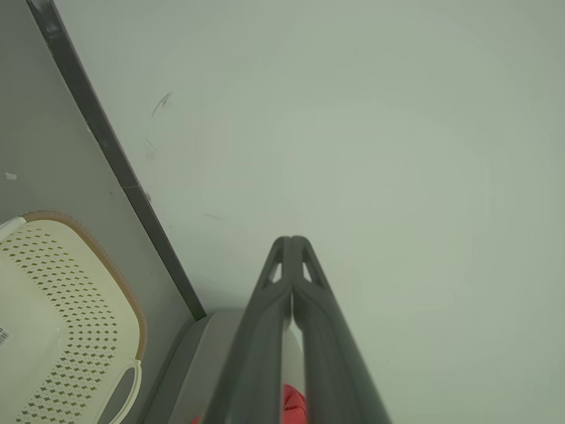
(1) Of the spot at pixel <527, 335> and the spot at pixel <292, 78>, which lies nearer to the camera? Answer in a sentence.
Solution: The nearer one is the spot at pixel <292, 78>.
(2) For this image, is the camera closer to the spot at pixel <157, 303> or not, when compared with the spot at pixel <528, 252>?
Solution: no
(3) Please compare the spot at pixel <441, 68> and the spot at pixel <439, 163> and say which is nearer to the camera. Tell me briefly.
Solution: The spot at pixel <441, 68>.
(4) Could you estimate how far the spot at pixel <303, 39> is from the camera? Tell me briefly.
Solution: 38.8cm, roughly.
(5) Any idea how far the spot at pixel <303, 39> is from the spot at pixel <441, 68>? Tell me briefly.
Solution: Close to 19.4cm.
